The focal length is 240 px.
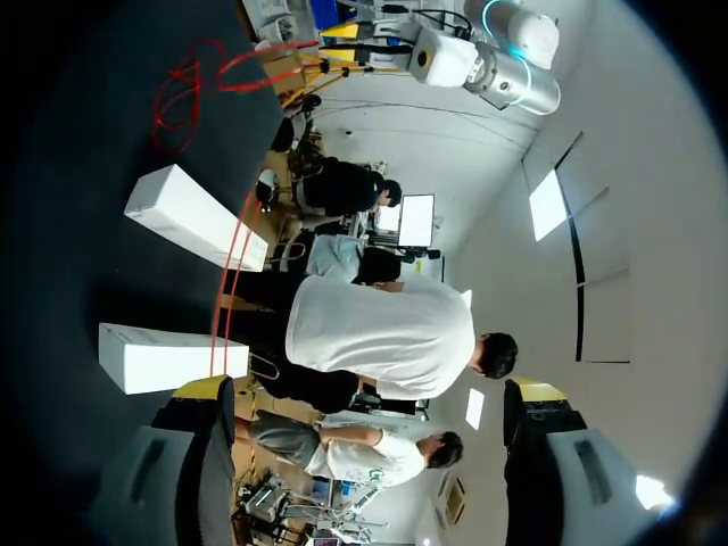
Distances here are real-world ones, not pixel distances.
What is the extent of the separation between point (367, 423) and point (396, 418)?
27.94 inches

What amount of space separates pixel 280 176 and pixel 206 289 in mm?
1844

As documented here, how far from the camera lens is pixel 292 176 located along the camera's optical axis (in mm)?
2161

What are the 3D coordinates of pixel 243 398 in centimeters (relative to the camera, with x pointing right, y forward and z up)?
(-108.8, 166.7, -103.6)

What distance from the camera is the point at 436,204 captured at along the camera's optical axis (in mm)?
3904

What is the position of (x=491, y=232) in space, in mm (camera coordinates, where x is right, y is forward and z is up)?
(1996, 3536, 751)

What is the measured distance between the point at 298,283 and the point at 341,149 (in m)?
2.63

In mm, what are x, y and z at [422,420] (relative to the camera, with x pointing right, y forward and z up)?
(1164, 4598, -3172)

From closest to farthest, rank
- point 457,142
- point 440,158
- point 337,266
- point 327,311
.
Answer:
point 327,311 → point 337,266 → point 457,142 → point 440,158

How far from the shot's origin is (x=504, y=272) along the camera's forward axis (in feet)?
9.76

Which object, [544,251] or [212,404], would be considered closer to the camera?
[212,404]

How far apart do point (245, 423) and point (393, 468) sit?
894mm

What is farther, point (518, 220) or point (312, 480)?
point (312, 480)

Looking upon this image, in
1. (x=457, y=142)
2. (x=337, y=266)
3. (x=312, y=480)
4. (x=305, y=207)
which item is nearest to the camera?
(x=337, y=266)

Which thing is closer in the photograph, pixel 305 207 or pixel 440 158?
pixel 305 207

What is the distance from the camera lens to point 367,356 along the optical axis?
785mm

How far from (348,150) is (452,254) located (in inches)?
142.18

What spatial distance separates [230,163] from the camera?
1.360 ft

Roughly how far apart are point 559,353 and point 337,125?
3333 millimetres

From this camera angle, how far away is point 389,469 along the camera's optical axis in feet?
2.98

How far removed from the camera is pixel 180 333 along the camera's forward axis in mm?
315

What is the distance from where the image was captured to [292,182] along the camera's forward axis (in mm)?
1528

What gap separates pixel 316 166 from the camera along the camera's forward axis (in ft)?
4.76
